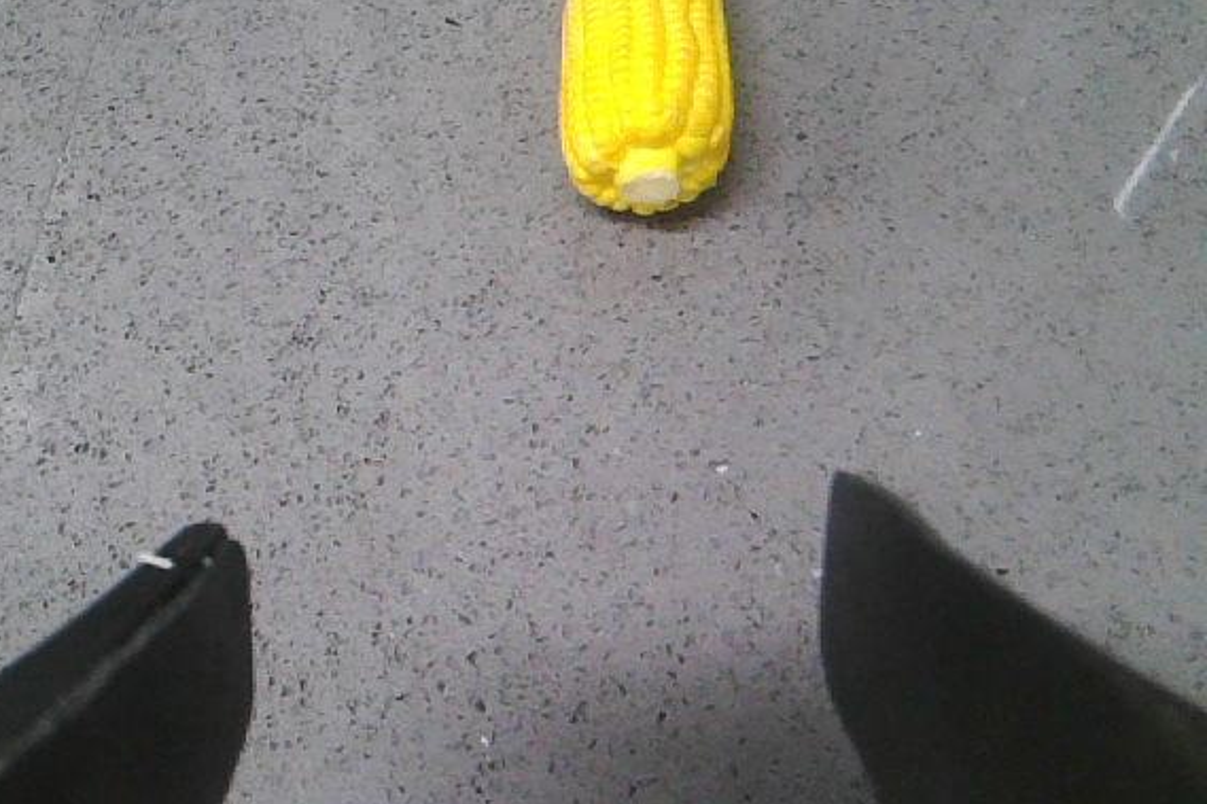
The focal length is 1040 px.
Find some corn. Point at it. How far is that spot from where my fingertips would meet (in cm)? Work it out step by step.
Where the fingertips would meet: pixel (548, 592), depth ≈ 11.7 cm
Corn: pixel (648, 98), depth ≈ 28.4 cm
Ahead = object depth - fingertip depth = 28.4 - 11.7 = 16.7 cm
Right of the fingertips ≈ 3.1 cm
Down from the fingertips ≈ -8.8 cm
Distance = sqrt(ahead^2 + right^2 + down^2) = sqrt(16.7^2 + 3.1^2 + (-8.8)^2) = 19.1 cm
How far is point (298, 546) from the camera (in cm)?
26.6
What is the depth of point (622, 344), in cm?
29.6
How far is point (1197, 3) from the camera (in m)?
0.36
